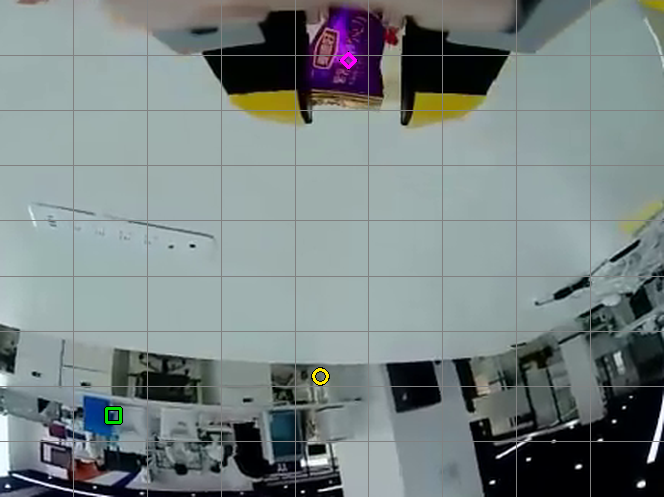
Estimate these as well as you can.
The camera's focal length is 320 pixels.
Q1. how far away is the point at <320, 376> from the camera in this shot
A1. It's 3.41 meters away.

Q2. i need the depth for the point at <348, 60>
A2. It's roughly 0.12 meters from the lens.

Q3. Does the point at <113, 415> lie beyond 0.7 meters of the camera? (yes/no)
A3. yes

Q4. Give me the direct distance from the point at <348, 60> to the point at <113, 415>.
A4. That's roughly 2.47 meters.

